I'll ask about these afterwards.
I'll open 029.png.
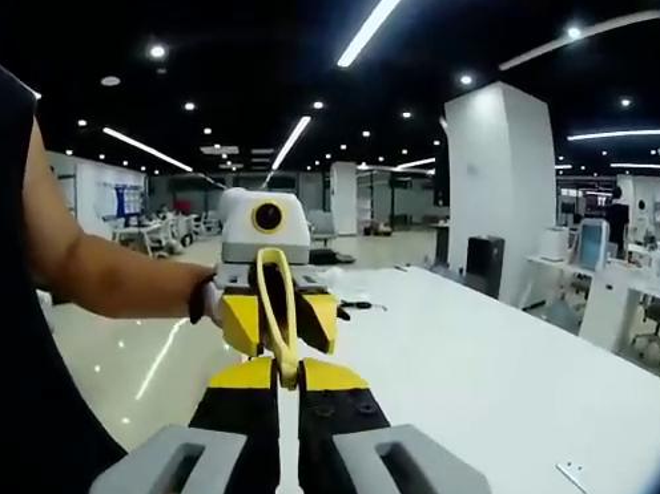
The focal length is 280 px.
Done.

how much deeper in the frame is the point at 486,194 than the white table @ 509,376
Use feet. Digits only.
6.7
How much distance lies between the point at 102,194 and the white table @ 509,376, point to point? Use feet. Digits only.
21.4
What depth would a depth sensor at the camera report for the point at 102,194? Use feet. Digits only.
14.1
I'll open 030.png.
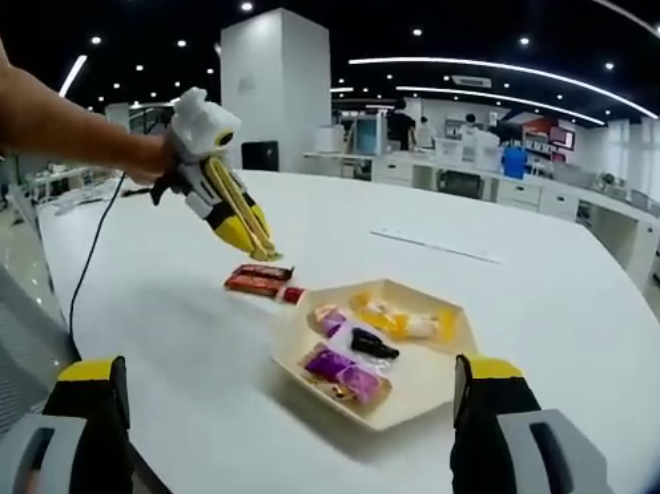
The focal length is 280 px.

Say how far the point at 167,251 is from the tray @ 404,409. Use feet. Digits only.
1.7
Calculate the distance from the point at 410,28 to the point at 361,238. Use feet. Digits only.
14.5
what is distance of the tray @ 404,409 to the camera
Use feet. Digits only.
0.7
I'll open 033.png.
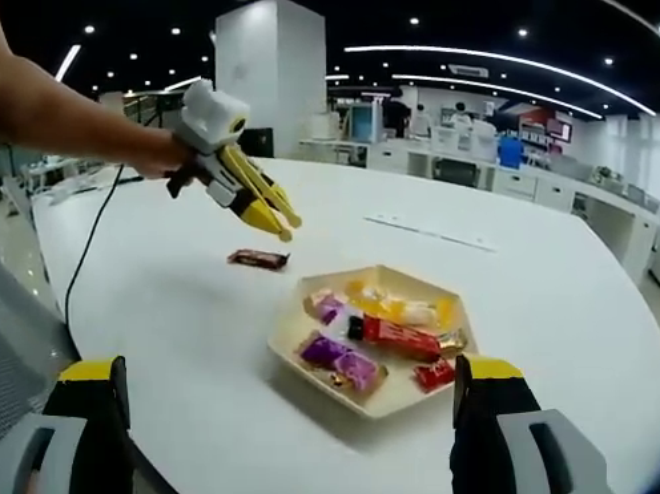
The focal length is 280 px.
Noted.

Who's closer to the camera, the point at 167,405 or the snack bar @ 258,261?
point at 167,405
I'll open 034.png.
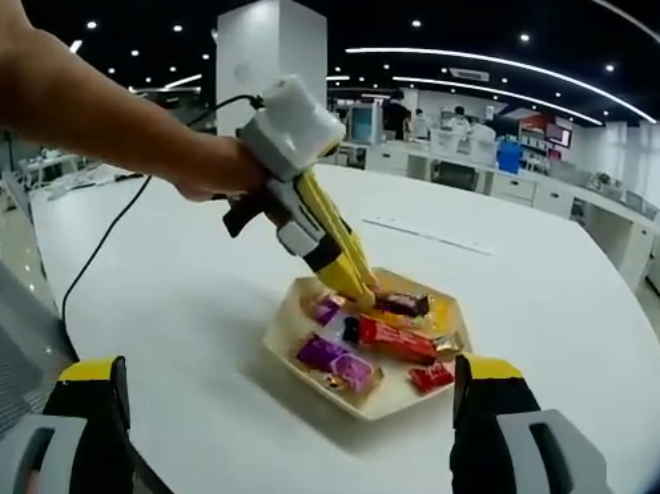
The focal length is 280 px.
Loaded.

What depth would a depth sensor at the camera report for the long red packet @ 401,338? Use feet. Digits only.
0.8
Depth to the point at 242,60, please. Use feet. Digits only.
8.6
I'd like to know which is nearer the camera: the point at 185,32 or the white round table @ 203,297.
white round table @ 203,297
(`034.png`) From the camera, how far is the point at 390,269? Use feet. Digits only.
1.4
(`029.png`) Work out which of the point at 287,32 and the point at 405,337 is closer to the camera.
point at 405,337
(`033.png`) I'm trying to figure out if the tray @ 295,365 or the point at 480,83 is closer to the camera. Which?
tray @ 295,365
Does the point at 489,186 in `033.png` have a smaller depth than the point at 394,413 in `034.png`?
no
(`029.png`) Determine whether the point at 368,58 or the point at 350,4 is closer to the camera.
point at 350,4
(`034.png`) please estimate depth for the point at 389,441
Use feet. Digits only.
0.6
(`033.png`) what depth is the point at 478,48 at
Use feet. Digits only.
11.6
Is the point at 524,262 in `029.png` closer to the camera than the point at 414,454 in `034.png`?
no
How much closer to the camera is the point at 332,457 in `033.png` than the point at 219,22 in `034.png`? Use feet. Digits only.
7.9
